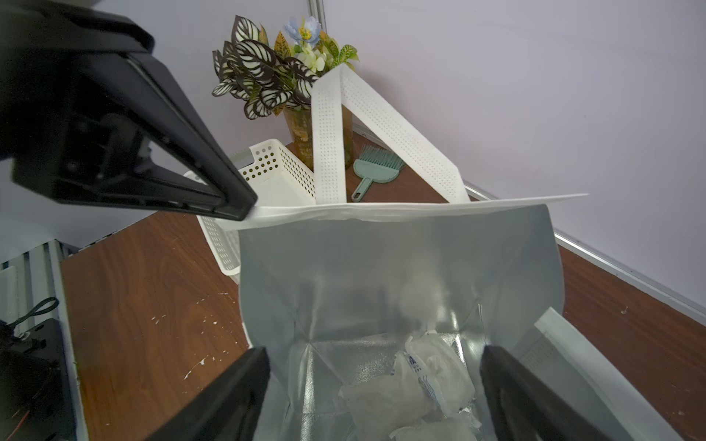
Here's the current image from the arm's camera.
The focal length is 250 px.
(1) Which of these two is further from the camera: pixel (623, 273), pixel (127, 93)?
Solution: Pixel (623, 273).
(2) Which lies at the greater depth: pixel (368, 103) or pixel (485, 125)?
Solution: Pixel (485, 125).
(3) What's the depth to pixel (158, 257)?
Solution: About 50.7 cm.
(4) Is the distance from the camera to pixel (210, 196) greater than the distance to pixel (582, 219)?
Solution: No.
(5) How far is pixel (368, 103) from pixel (127, 93)?
Solution: About 14.6 cm.
